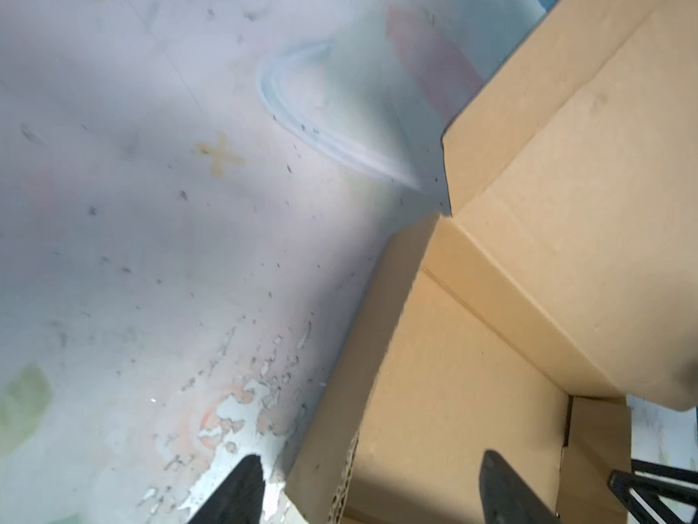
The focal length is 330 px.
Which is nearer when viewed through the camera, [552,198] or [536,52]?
[536,52]

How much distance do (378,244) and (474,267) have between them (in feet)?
0.22

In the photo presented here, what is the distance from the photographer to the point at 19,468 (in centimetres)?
13.7

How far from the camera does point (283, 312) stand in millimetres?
197

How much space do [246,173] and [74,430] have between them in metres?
0.14

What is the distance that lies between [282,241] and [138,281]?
7.5 centimetres

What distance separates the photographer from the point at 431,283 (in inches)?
9.89

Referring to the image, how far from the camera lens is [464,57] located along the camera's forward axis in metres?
0.32

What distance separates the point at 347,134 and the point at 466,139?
0.10 meters

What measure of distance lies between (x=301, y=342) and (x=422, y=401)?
3.95 inches

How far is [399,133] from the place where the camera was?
26.2cm

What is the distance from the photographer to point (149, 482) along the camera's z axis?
156 millimetres

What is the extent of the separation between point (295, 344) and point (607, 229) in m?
0.20

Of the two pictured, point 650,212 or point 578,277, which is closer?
point 650,212

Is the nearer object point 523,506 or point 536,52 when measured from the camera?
point 523,506

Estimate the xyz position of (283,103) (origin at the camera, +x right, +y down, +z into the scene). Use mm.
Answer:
(-41, -93, 216)

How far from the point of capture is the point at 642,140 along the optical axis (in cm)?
15.8

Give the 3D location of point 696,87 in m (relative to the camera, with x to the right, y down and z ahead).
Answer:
(0.158, -0.074, 0.144)

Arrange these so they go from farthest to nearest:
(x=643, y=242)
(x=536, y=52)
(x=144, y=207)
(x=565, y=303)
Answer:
(x=565, y=303), (x=643, y=242), (x=144, y=207), (x=536, y=52)

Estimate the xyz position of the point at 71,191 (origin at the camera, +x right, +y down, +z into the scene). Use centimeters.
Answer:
(-12.5, -3.0, 15.9)

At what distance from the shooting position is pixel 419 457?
0.22 meters

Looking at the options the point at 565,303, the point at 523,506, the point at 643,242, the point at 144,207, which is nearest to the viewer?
the point at 523,506

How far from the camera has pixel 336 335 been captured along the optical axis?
0.693 ft
